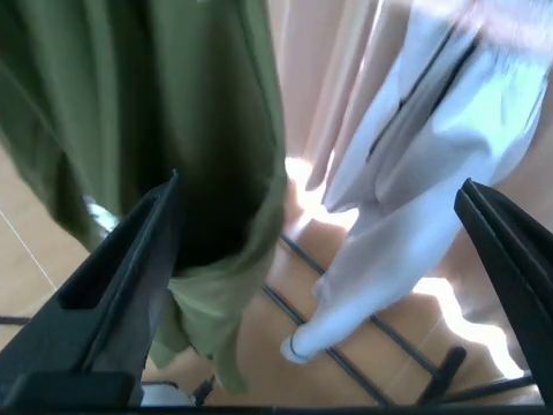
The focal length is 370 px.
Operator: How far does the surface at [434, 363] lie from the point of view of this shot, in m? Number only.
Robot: 0.999
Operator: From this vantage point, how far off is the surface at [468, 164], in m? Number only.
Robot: 0.262
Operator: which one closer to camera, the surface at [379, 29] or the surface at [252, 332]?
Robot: surface at [379, 29]
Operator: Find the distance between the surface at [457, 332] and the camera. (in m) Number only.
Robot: 1.039
